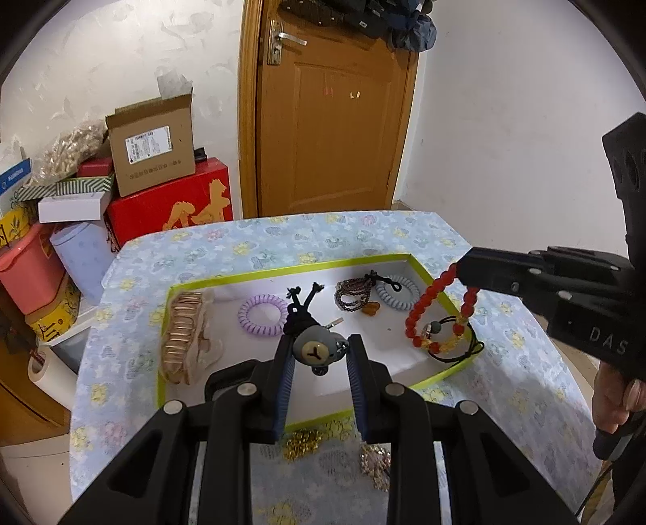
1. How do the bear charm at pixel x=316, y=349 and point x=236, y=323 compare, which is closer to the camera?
the bear charm at pixel x=316, y=349
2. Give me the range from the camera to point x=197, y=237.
33.9 cm
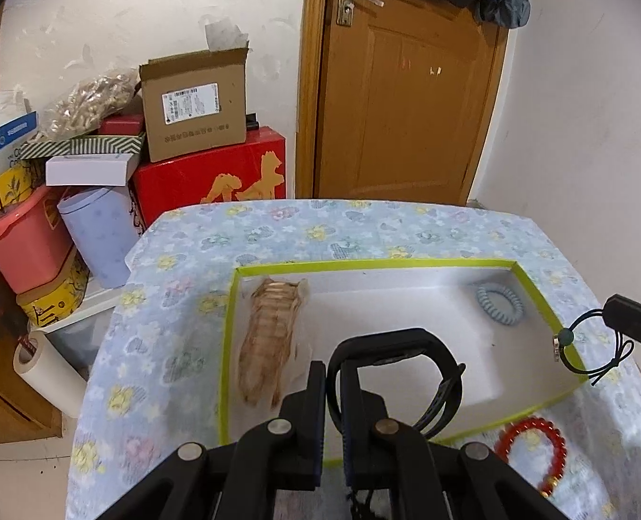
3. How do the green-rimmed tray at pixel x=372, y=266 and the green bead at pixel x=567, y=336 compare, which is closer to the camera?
the green bead
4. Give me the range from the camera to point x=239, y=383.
15.2 cm
